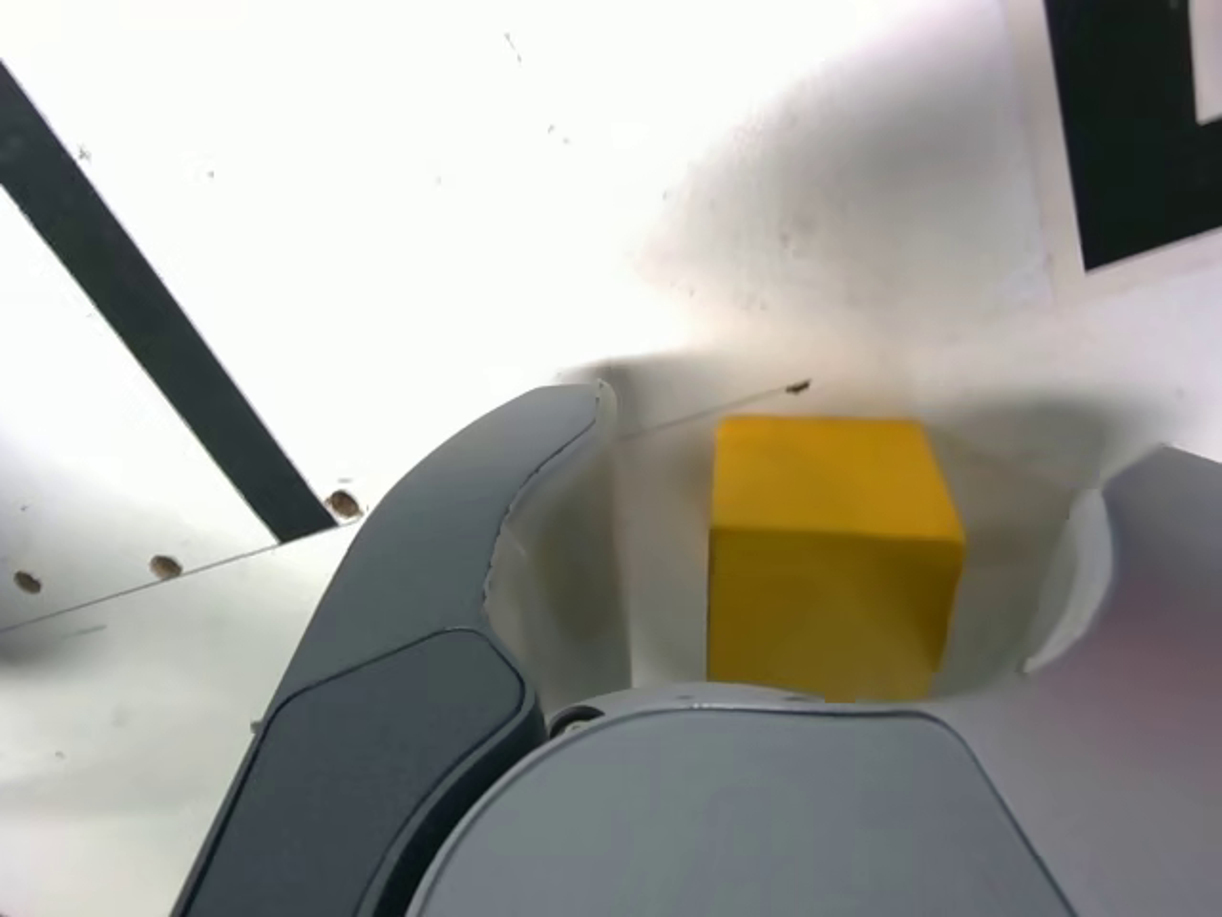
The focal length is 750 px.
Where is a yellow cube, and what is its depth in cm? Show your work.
Location: (837, 533)
Opposite edges: (710, 554), (962, 564)
Size in the image = sqrt((962 - 710)**2 + (564 - 554)**2) = 252 px
Actual size ~ 3.7 cm
Distance from the camera = focal length * actual size / size in the image = 750 * 3.7 / 252 = 11.0 cm
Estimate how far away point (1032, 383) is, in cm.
13.8
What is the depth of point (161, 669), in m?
0.229
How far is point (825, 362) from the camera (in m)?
0.143
